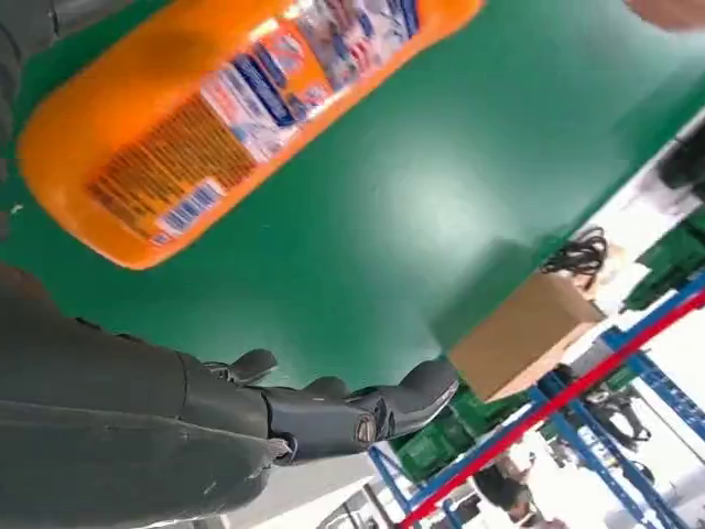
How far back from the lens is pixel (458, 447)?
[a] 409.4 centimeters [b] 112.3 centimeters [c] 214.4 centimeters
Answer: c
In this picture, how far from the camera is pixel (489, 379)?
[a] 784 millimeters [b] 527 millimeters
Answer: a
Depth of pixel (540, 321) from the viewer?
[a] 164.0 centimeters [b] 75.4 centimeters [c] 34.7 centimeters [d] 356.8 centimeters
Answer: b
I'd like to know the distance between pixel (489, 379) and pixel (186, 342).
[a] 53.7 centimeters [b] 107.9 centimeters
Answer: a
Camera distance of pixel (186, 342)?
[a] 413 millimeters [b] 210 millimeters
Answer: a
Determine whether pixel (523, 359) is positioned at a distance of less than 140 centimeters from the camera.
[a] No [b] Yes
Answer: b
